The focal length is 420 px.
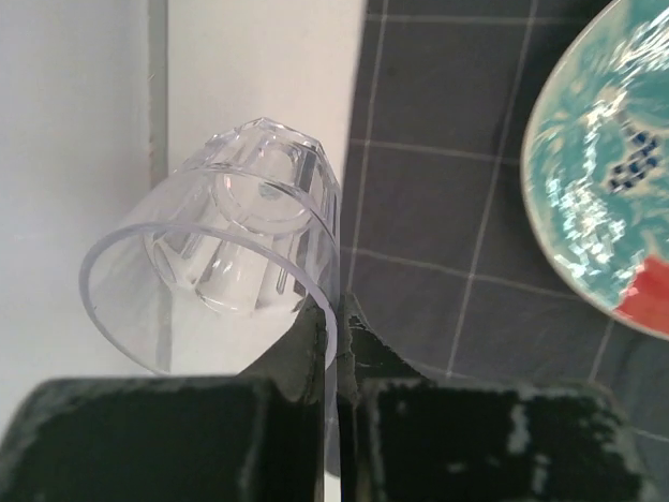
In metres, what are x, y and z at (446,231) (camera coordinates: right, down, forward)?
(0.084, -0.015, 0.312)

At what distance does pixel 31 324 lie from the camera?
35.5 cm

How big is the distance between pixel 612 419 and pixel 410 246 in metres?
0.297

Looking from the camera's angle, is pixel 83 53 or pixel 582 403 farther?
pixel 83 53

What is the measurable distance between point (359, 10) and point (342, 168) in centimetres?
11.4

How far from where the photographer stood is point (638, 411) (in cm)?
28.9

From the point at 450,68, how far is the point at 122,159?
0.303 m

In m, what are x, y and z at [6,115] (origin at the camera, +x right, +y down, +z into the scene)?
(-0.236, -0.098, 0.300)

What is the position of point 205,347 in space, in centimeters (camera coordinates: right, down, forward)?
(-4.9, 3.6, 15.7)

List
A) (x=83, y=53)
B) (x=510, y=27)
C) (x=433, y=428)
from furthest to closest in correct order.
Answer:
(x=83, y=53)
(x=510, y=27)
(x=433, y=428)

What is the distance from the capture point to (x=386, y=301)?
34.6cm

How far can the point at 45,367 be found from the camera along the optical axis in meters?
0.376

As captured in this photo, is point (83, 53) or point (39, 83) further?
point (83, 53)

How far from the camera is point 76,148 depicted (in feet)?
1.152

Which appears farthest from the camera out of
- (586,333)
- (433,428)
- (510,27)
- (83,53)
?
(83,53)

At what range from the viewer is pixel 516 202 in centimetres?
28.7

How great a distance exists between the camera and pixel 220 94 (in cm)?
36.1

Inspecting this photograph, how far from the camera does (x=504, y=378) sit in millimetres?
323

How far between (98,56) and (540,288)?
39.8cm

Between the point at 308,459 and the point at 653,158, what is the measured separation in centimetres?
28.1

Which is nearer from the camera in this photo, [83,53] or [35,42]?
[35,42]

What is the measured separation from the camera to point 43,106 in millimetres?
320

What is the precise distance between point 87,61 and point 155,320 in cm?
29.6
